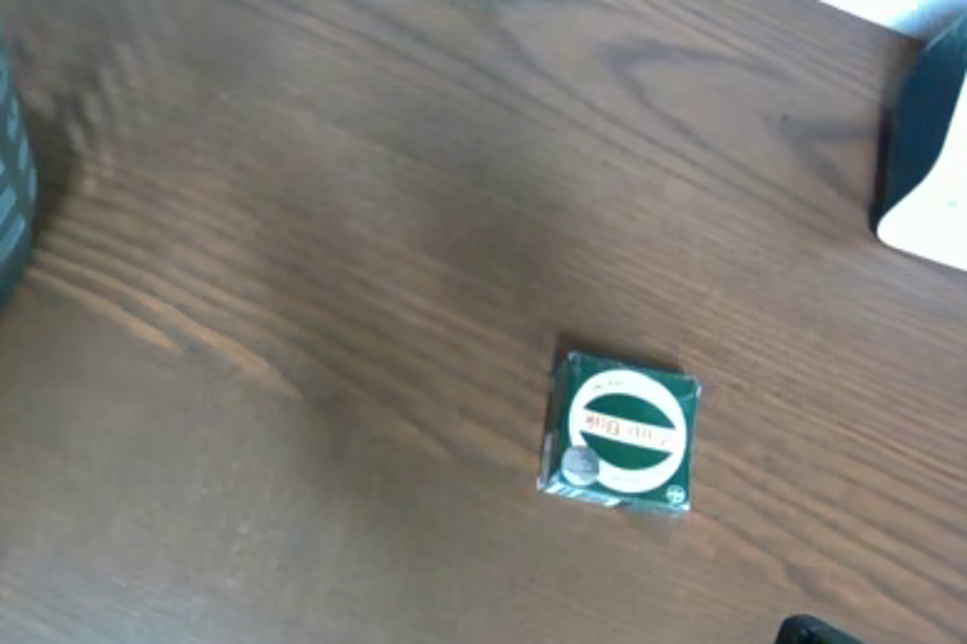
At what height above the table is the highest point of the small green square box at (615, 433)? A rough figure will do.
3 cm
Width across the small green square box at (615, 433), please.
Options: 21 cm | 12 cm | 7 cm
7 cm
